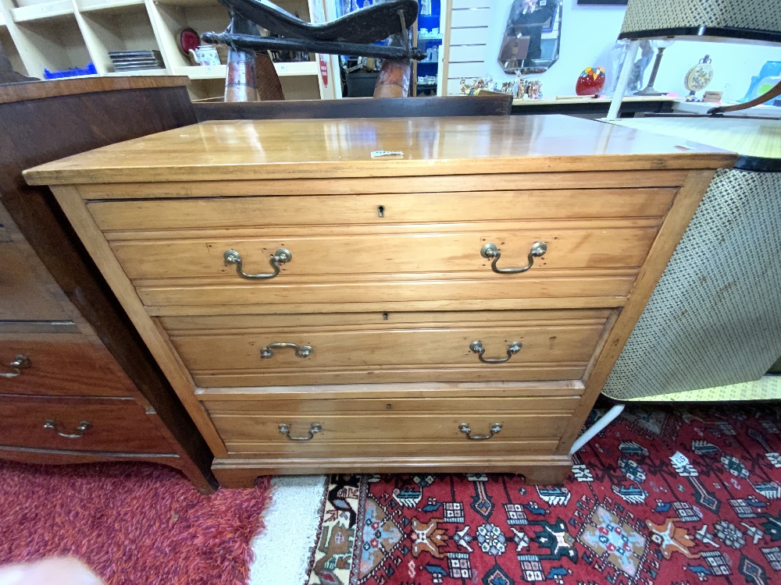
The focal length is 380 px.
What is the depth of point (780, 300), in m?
0.76
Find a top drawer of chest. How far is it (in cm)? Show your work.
Pixel: (386, 242)
Edge pixels: (115, 247), (654, 238)
Size in the image = sqrt((654 - 115)**2 + (247 - 238)**2) = 539 px
Actual size ~ 80.4 cm
Distance from the camera = focal length * actual size / size in the image = 380 * 80.4 / 539 = 56.7 cm
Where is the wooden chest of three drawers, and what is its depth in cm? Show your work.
Pixel: (386, 280)
Edge pixels: (108, 280), (654, 280)
Size in the image = 654 - 108 = 546 px
Actual size ~ 87.1 cm
Distance from the camera = focal length * actual size / size in the image = 380 * 87.1 / 546 = 60.6 cm
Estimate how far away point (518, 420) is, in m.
0.80
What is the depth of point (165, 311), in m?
0.64
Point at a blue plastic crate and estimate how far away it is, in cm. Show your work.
Pixel: (71, 72)
Edge pixels: (44, 76), (97, 69)
Size in the image = sqrt((97 - 44)**2 + (76 - 69)**2) = 53 px
Actual size ~ 26.1 cm
Distance from the camera = focal length * actual size / size in the image = 380 * 26.1 / 53 = 187.1 cm
